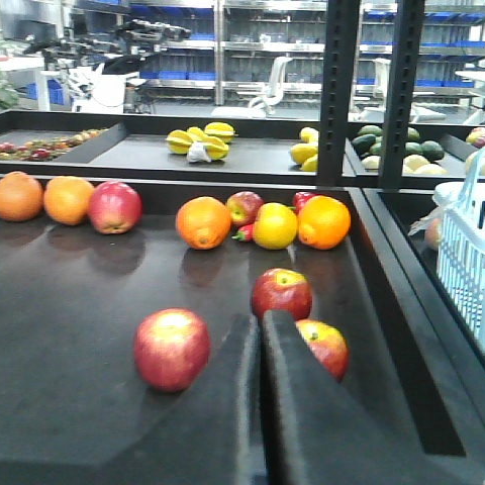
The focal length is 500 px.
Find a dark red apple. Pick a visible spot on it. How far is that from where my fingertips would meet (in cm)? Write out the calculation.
Where the fingertips would meet: pixel (260, 346), depth ≈ 12.0 cm
Dark red apple: pixel (172, 344), depth ≈ 49.2 cm
Ahead = object depth - fingertip depth = 49.2 - 12.0 = 37.2 cm
Right of the fingertips ≈ -8.6 cm
Down from the fingertips ≈ 9.0 cm
Distance = √(ahead² + right² + down²) = √(37.2² + (-8.6)² + 9.0²) = 39.2 cm
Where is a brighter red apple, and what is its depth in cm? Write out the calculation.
Position in the image: (282, 288)
Opposite edges: (252, 293), (311, 294)
Size in pixels = √((311 - 252)² + (294 - 293)²) = 59 px
True size ≈ 7.2 cm
Depth = focal length × true size / size in pixels = 500 × 7.2 / 59 = 61.0 cm
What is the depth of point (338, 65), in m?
0.946
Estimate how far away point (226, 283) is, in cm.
75.2
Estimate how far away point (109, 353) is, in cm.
57.9
